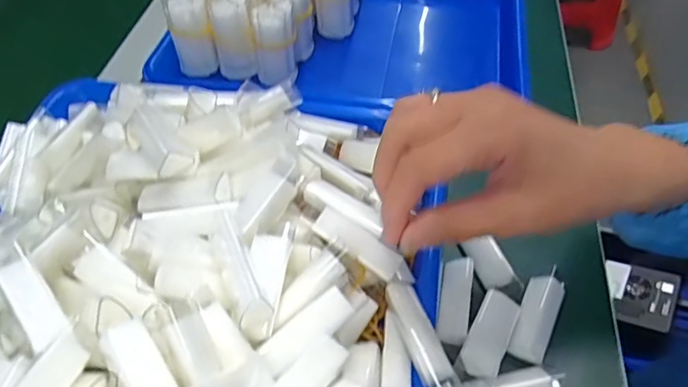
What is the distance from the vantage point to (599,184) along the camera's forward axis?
24.5 cm

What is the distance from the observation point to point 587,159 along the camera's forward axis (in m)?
0.250

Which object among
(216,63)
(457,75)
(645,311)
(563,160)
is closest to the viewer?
(563,160)

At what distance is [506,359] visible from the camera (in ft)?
1.044

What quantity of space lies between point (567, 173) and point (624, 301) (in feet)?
1.372

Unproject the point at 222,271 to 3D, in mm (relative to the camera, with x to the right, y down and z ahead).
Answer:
(-64, 41, 277)

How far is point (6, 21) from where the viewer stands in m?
1.634

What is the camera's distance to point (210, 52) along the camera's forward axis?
479mm

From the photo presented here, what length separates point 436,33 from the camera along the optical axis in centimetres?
63.2

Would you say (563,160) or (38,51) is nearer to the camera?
(563,160)

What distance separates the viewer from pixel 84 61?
5.973ft

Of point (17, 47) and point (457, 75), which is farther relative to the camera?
point (17, 47)

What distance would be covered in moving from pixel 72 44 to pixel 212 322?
186.2 cm

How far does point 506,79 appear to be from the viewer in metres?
0.643

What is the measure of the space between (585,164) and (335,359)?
0.150 meters

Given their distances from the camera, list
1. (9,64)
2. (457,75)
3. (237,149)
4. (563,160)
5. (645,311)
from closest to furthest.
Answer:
(563,160) < (237,149) < (645,311) < (457,75) < (9,64)

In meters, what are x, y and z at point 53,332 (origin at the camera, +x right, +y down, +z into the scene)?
(-0.134, 0.064, 0.243)

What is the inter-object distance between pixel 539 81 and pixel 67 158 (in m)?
0.852

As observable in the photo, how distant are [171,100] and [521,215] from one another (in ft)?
0.830

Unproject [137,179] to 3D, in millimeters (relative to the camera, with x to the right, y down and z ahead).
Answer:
(-129, -9, 329)

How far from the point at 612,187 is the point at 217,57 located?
360 millimetres

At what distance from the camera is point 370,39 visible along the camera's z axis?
0.631 meters

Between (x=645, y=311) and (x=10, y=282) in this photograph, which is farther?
(x=645, y=311)
